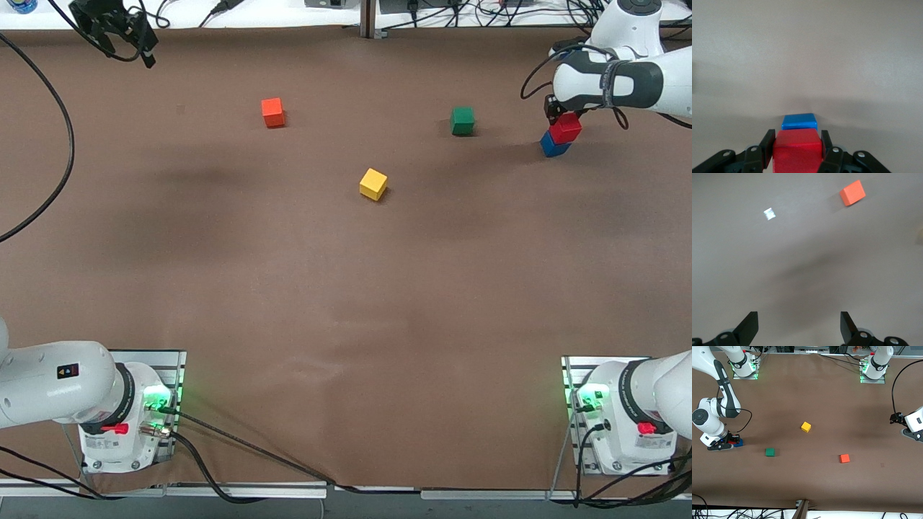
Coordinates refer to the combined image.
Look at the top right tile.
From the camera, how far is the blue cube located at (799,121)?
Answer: I'd say 0.194m.
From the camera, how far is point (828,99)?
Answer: I'd say 0.237m.
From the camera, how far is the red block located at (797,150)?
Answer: I'd say 0.132m.
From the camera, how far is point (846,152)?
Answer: I'd say 0.125m.
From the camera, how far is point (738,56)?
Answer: I'd say 0.222m.
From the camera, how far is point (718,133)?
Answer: I'd say 0.227m.
